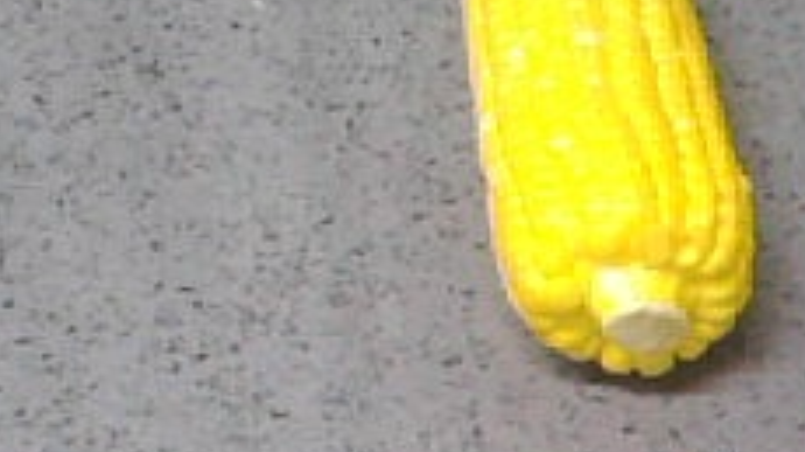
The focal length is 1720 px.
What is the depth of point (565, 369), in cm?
34.9
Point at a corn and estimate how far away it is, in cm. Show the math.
Location: (607, 152)
Opposite edges: (474, 88), (710, 54)
Apparent span = √((710 − 474)² + (88 − 54)²) = 238 px
Actual span ≈ 4.8 cm
Distance = focal length × actual span ÷ apparent span = 1720 × 4.8 ÷ 238 = 34.7 cm
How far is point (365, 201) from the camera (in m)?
0.38
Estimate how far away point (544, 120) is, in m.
0.33
